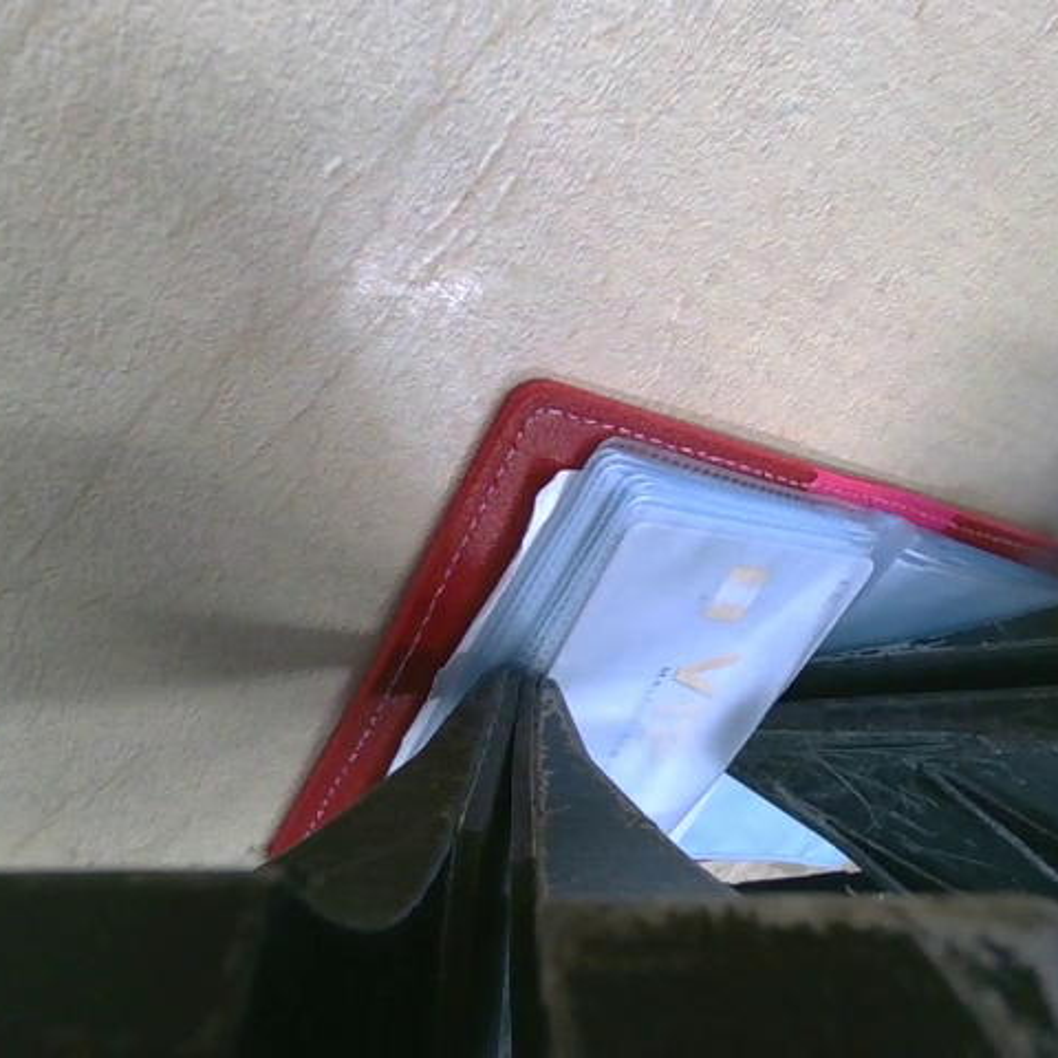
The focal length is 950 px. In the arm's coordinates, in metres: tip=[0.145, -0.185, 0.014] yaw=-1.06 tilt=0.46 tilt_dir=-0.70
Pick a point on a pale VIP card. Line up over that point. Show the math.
Pale VIP card: pixel (713, 607)
Spot straight below the gripper: (491, 647)
Error right in the picture ~ 0.034 m
Error up in the picture ~ 0.006 m
Picture right, in the arm's axes = (cos(yaw), sin(yaw)) = (cos(-1.06), sin(-1.06)) = (0.489, -0.872)
Picture up, in the arm's axes = (-sin(yaw), cos(yaw)) = (0.872, 0.489)
Move = error right * picture right + error up * picture up = 0.034 * (0.489, -0.872) + 0.006 * (0.872, 0.489) = (0.022, -0.027) m
Goal = tip + move = (0.145, -0.185) + (0.022, -0.027) = (0.167, -0.212) m
Length of the move = sqrt(0.022**2 + (-0.027)**2) = 0.035 m
Lined up before the move (within 0.02 m)? 0.035 >= 0.02, so no
